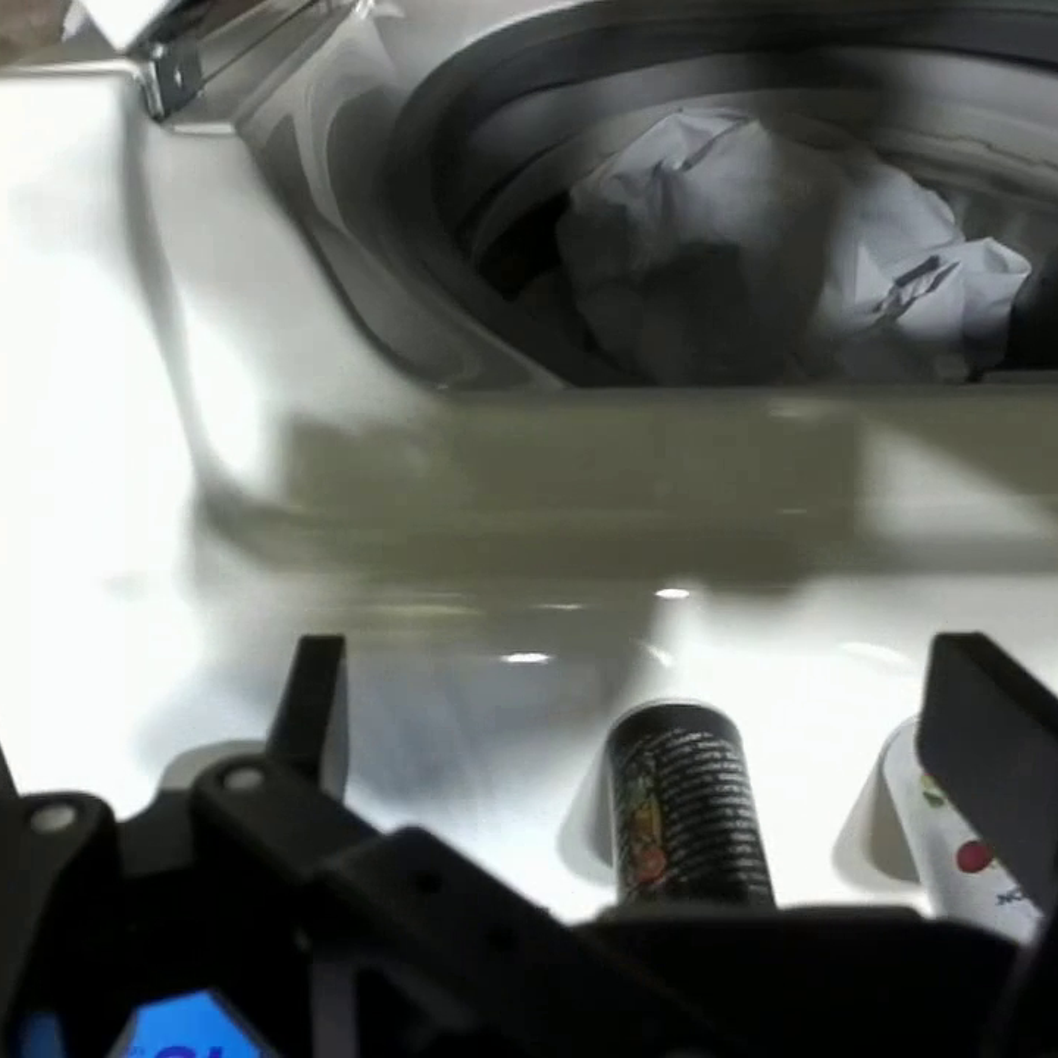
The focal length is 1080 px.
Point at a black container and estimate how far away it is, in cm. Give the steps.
Position in the image: (688, 842)
Edges: (614, 813), (752, 801)
Size in the image = sqrt((752 - 614)^2 + (813 - 801)^2) = 139 px
Real size ≈ 3.6 cm
Distance = focal length * real size / size in the image = 1080 * 3.6 / 139 = 28.0 cm
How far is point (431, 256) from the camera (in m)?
0.470
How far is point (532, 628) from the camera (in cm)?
30.7
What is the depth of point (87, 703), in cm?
33.7
